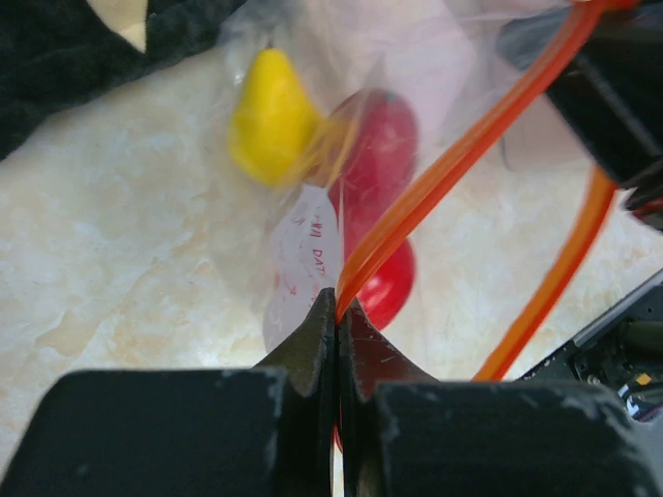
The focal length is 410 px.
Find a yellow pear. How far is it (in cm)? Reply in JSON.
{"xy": [275, 121], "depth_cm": 29.7}
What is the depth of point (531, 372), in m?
0.45
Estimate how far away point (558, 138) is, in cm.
38.1
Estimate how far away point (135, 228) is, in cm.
31.4
